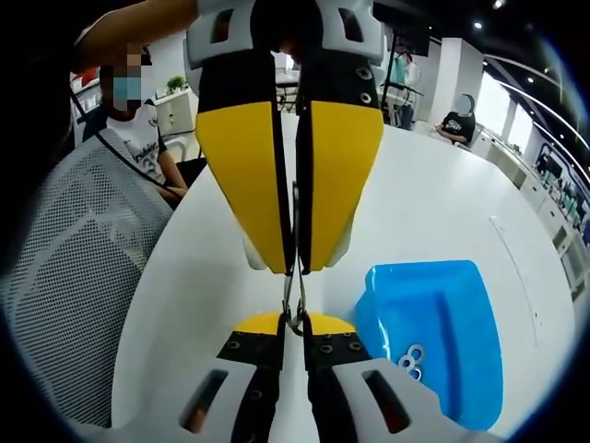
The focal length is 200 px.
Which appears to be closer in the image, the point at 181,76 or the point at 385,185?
the point at 385,185

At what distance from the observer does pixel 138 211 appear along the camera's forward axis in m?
0.187

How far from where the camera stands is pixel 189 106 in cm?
232.3

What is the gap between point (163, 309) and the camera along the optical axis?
14.0cm

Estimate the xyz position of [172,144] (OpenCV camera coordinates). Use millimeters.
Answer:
(-619, -405, 771)

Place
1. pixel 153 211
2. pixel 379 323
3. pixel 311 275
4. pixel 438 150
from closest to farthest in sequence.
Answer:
pixel 379 323, pixel 311 275, pixel 153 211, pixel 438 150

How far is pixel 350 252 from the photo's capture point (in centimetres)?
19.8

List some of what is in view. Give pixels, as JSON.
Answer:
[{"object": "thin tweezers", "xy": [293, 292]}]

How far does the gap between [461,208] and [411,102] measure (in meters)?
2.053

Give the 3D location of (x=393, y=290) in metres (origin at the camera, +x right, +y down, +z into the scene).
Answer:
(0.080, 0.054, 0.141)

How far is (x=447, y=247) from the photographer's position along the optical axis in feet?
0.666

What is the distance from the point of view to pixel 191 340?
126 millimetres

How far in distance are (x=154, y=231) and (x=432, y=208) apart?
1.351ft

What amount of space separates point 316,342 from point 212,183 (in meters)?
0.274

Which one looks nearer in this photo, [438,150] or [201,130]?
[201,130]

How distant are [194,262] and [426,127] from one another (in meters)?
2.280

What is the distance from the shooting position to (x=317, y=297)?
162 mm

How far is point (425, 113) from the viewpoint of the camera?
2.925 meters
